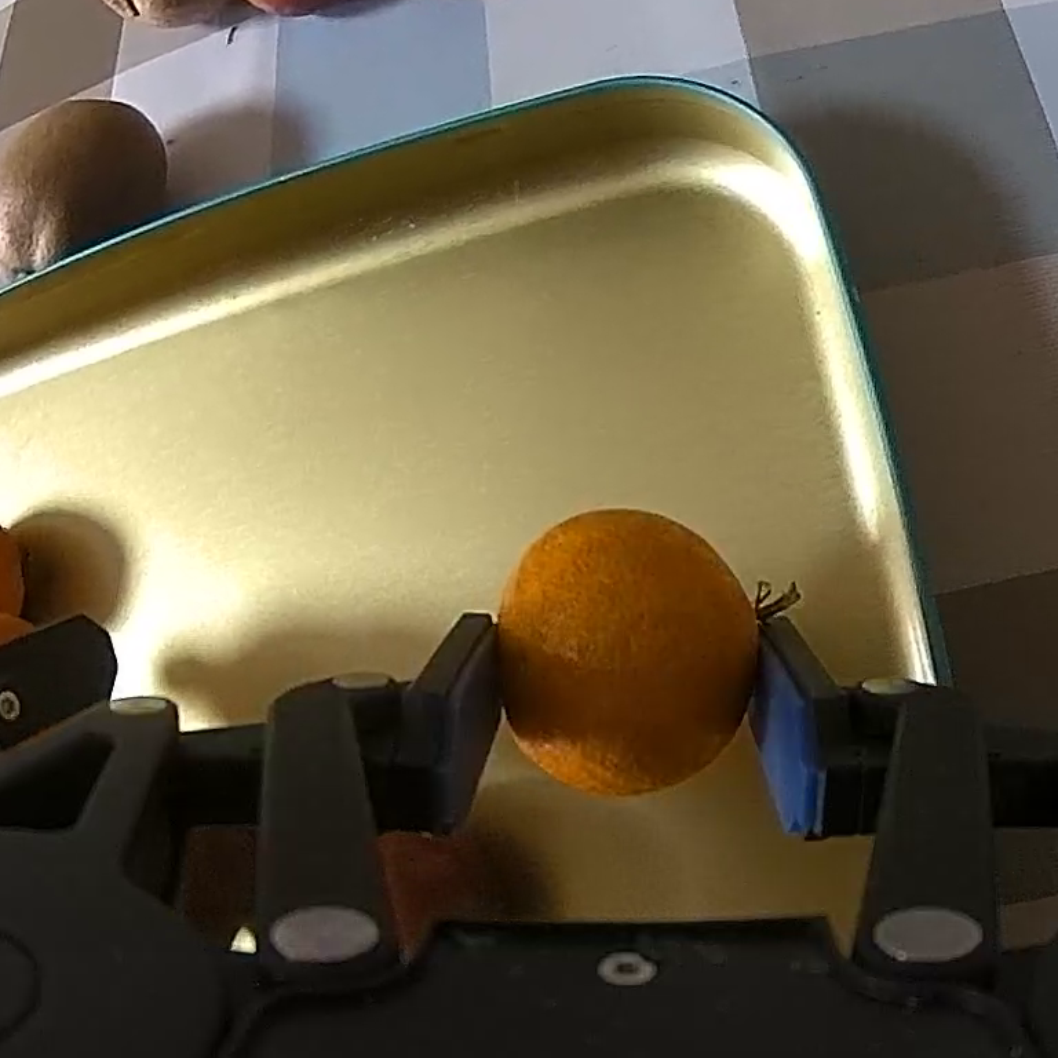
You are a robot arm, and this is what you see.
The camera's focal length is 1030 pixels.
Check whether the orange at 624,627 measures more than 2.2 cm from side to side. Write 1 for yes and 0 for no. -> 1
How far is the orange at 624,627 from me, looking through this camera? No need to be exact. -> approximately 12 cm
